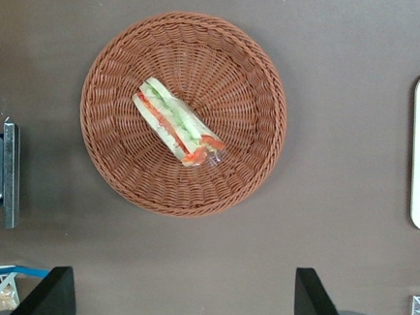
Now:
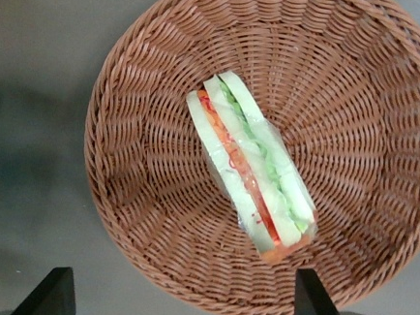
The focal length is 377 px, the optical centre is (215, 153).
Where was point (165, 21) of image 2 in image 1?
[107, 61]
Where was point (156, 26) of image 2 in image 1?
[103, 65]
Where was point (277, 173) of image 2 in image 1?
[181, 121]
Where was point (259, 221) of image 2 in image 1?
[177, 146]
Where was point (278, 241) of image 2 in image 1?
[189, 154]
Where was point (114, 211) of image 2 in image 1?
[111, 172]
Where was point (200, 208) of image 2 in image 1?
[161, 160]
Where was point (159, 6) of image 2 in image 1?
[101, 54]
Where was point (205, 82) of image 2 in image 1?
[140, 87]
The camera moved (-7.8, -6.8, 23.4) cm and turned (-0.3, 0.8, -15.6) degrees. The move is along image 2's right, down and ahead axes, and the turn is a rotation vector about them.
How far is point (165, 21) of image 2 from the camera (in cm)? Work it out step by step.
In image 1: (107, 61)
Lens distortion: small
Corrected for the turn = (107, 61) rotated by (0.3, -0.8, 15.6) degrees = (130, 32)
Disparity in x = 130 − 165 = -35 px
Pixels from centre = 130 − 215 = -85 px
Depth = (focal length × move right − pixels from centre × move ahead) ÷ disparity = (377 × (-7.8) − (-85) × 23.4) ÷ (-35) = (-2940.6 − (-1989)) ÷ (-35) = -951.6 ÷ (-35) = 27.2 cm
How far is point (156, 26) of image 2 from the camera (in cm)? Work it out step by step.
In image 1: (103, 65)
Lens distortion: small
Corrected for the turn = (103, 65) rotated by (0.3, -0.8, 15.6) degrees = (125, 35)
Disparity in x = 125 − 156 = -31 px
Pixels from centre = 125 − 215 = -90 px
Depth = (focal length × move right − pixels from centre × move ahead) ÷ disparity = (377 × (-7.8) − (-90) × 23.4) ÷ (-31) = (-2940.6 − (-2106)) ÷ (-31) = -834.6 ÷ (-31) = 26.9 cm
